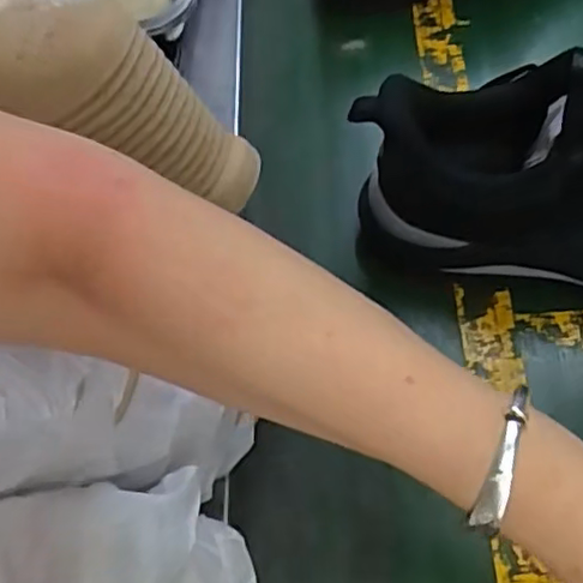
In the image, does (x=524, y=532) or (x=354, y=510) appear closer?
(x=524, y=532)

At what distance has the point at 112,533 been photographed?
0.32 m

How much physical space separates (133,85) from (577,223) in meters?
0.27

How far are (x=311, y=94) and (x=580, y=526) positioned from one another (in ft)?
1.55

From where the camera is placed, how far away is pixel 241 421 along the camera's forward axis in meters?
0.41

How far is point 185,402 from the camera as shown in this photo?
36.2 centimetres

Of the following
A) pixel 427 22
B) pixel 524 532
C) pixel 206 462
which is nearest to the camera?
pixel 524 532

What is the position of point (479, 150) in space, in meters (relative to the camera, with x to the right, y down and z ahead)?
(0.120, -0.090, 0.450)

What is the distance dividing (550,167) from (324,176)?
0.26 meters

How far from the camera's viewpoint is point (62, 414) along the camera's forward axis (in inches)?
12.90

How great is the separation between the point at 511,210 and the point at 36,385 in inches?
11.23

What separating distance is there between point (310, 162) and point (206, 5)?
16.1 cm

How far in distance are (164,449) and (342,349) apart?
0.17 m

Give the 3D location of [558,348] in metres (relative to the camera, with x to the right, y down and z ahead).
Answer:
(0.180, 0.038, 0.473)

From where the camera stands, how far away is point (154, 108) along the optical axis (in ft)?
1.37

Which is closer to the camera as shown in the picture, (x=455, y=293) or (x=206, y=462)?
(x=206, y=462)

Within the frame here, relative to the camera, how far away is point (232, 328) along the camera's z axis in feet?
0.76

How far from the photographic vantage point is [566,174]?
40.2 centimetres

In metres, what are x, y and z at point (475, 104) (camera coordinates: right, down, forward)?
(0.116, -0.117, 0.442)

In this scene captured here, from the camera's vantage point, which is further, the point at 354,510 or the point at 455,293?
the point at 455,293

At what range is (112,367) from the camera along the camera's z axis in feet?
1.09

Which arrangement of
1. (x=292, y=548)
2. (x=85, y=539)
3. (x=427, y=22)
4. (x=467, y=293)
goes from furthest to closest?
1. (x=427, y=22)
2. (x=467, y=293)
3. (x=292, y=548)
4. (x=85, y=539)

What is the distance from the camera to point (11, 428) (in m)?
0.31
